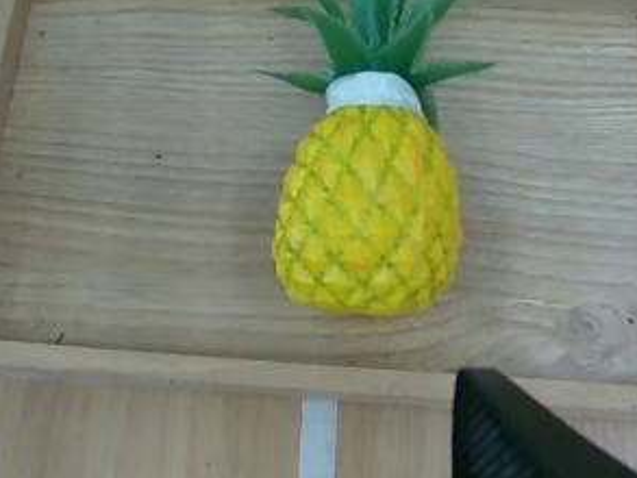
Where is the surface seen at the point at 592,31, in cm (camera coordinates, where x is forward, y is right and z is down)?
(31.9, 10.5, -8.0)

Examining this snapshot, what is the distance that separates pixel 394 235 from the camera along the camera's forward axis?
0.238m

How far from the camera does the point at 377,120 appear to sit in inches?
9.88

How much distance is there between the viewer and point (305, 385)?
0.881ft

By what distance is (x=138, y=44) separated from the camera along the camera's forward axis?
0.320 meters

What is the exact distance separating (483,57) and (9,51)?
0.178 meters

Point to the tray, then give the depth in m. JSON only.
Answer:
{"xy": [116, 170], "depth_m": 0.305}

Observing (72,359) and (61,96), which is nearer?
(72,359)

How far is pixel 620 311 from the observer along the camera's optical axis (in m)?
0.289

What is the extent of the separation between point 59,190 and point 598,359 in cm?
19.7

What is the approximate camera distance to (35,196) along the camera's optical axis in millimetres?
303

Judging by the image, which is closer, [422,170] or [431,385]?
[422,170]

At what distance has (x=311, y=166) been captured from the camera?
0.823 ft

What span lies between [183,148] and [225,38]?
4.8 cm

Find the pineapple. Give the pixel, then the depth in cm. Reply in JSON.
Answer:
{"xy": [368, 196], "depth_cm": 24.1}

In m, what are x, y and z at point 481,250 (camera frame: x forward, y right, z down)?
(0.296, 0.057, 0.004)

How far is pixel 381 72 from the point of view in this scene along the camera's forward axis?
0.259m

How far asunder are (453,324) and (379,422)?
41 mm

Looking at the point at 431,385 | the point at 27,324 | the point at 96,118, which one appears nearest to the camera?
the point at 431,385
